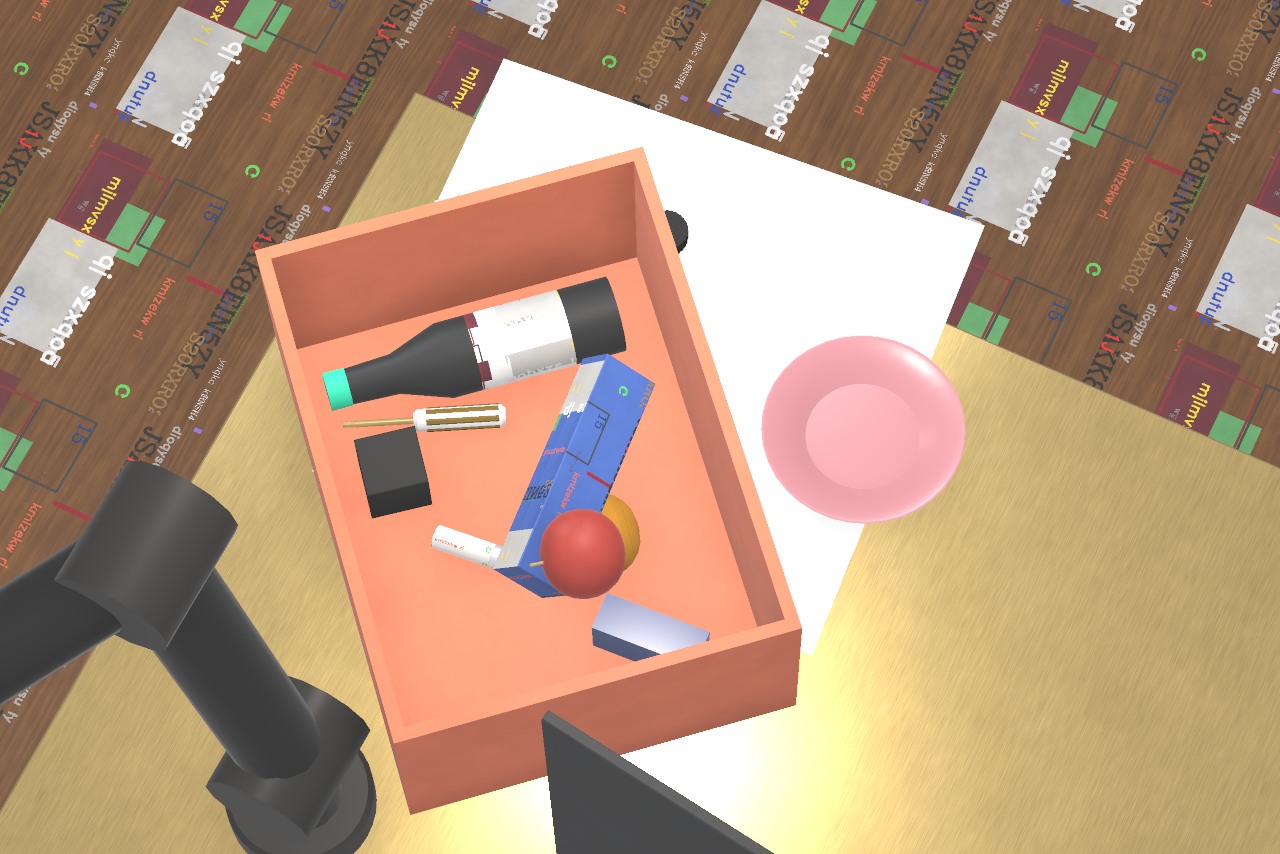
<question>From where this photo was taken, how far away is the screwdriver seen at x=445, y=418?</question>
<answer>Roughly 2.92 metres from the viewpoint.</answer>
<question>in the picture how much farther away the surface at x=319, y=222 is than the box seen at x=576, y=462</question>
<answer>That's about 1.23 metres.</answer>
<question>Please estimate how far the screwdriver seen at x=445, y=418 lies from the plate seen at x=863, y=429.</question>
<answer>approx 0.32 metres</answer>
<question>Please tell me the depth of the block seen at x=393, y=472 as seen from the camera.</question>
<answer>It's about 2.87 metres away.</answer>
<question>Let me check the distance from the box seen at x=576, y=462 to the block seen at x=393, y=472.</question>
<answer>Straight line: 0.15 metres.</answer>
